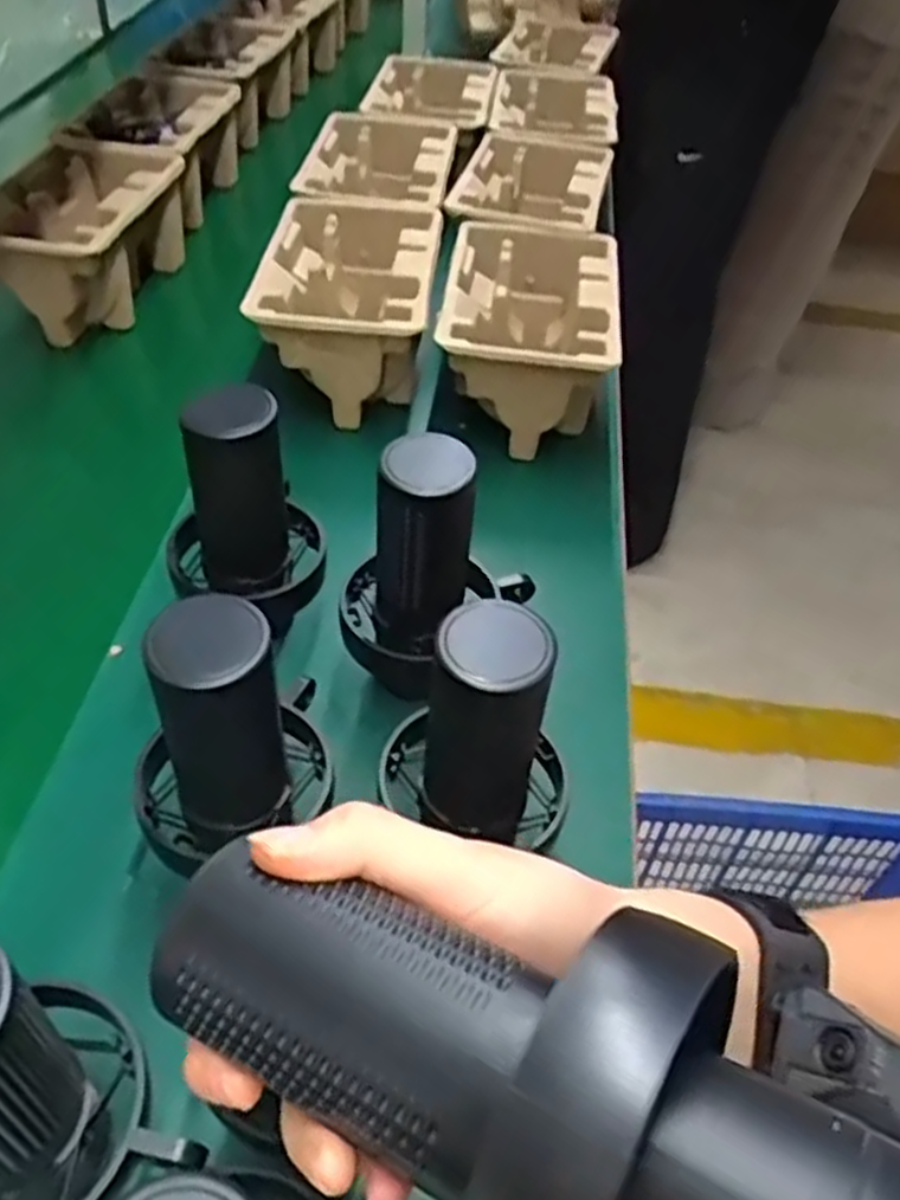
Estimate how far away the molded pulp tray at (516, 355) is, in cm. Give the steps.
Endpoints: (527, 225), (527, 460)
Real size ≈ 20.9 cm
Size in pixels = 460 − 225 = 235 px
Focal length ≈ 910 px
Depth = focal length × real size ÷ size in pixels = 910 × 20.9 ÷ 235 = 80.9 cm
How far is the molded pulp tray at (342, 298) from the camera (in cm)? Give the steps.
Endpoints: (342, 197), (342, 429)
Real size ≈ 21.0 cm
Size in pixels = 429 − 197 = 232 px
Depth = focal length × real size ÷ size in pixels = 910 × 21.0 ÷ 232 = 82.4 cm
